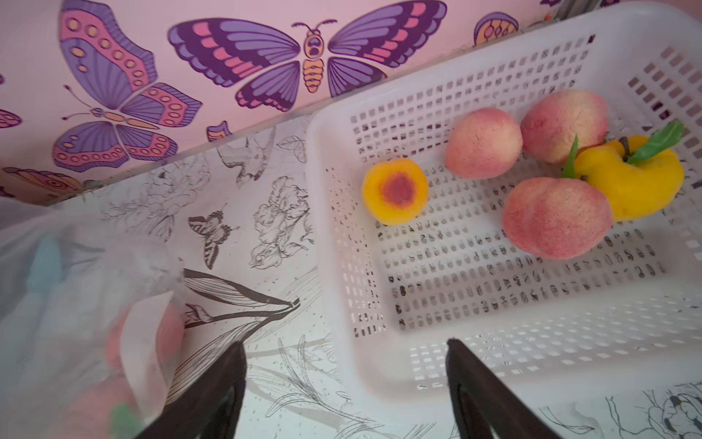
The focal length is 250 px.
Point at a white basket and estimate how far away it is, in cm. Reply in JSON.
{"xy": [600, 346], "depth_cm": 15.6}
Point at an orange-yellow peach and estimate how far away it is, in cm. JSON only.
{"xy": [396, 185], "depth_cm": 25.4}
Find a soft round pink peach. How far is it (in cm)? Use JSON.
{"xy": [483, 150], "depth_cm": 24.8}
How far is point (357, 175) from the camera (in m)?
0.317
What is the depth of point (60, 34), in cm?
29.3
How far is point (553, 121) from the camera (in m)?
0.248
